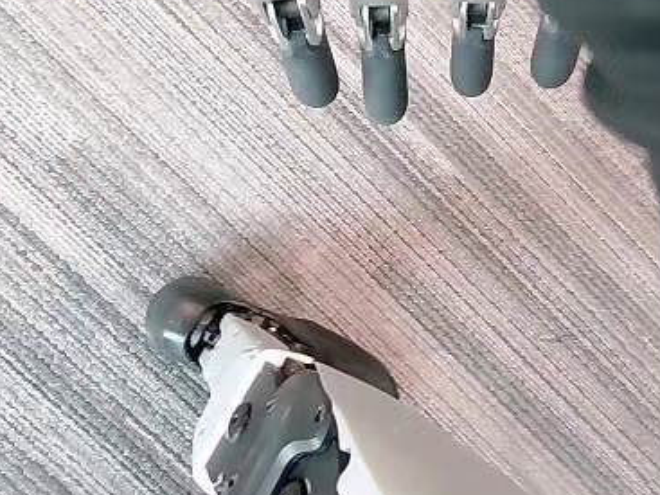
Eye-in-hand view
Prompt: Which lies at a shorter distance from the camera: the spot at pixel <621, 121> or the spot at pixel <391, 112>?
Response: The spot at pixel <621, 121>

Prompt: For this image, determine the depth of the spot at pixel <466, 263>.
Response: 18.1 in

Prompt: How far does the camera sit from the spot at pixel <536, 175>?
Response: 18.5 in

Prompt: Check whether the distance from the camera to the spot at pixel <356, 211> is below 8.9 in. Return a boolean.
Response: False

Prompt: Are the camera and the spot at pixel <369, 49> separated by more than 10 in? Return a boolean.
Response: False

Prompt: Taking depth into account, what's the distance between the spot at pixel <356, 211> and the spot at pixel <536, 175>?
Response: 6.7 in

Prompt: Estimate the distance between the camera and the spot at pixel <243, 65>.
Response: 18.3 in

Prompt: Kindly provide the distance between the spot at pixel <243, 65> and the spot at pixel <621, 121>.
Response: 17.5 in

